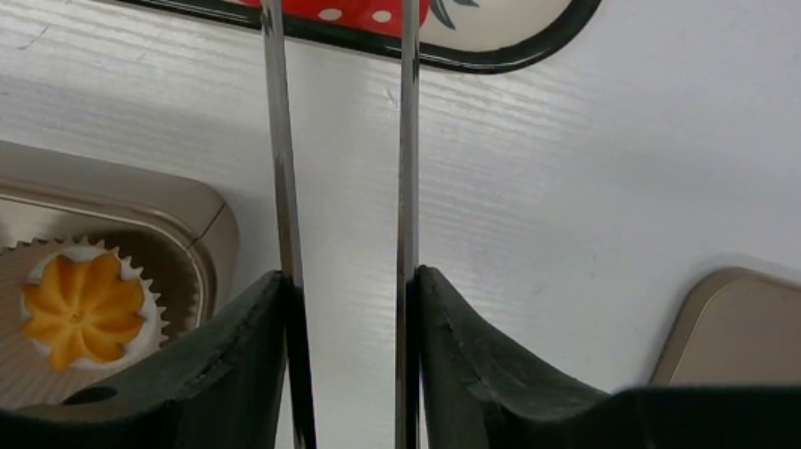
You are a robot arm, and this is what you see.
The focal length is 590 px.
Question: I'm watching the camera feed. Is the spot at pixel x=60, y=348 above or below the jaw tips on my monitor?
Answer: Below.

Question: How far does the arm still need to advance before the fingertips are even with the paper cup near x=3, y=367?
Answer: 0.7 cm.

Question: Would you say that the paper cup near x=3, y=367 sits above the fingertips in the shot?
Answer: No.

